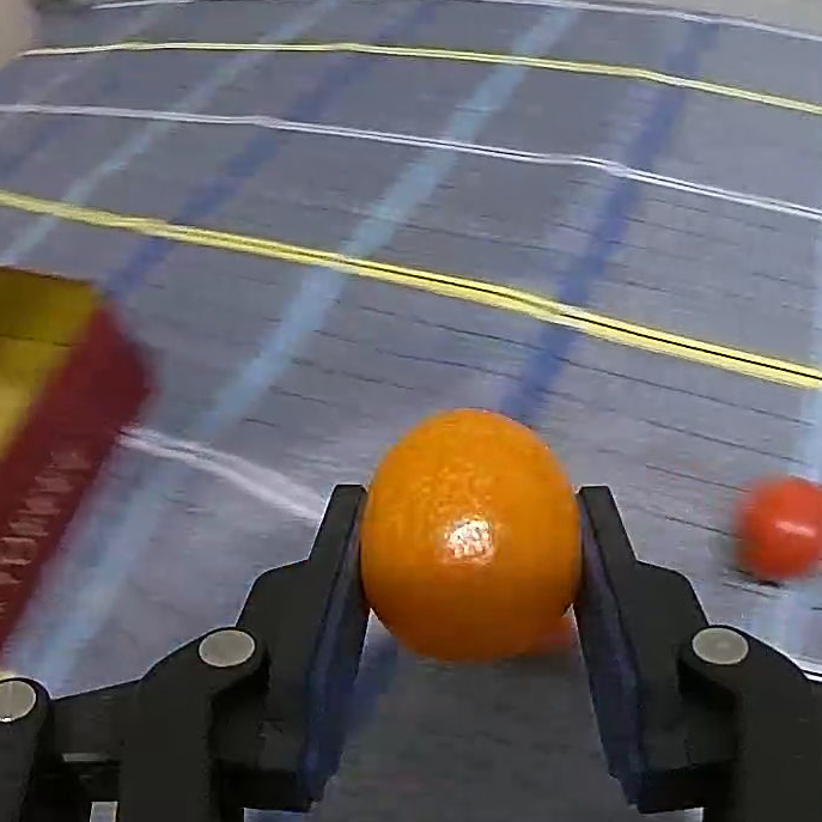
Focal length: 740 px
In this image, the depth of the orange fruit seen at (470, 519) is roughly 96 millimeters.
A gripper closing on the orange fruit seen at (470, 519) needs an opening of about 31 millimeters.
